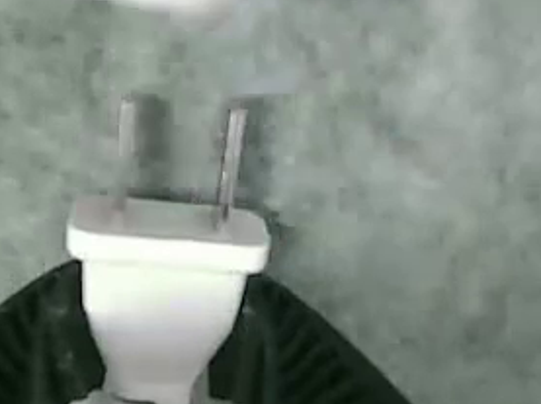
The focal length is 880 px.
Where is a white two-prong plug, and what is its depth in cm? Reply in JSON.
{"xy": [168, 264], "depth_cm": 10.8}
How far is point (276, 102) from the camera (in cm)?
10.9
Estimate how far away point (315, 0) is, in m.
0.102
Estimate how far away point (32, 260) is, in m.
0.123
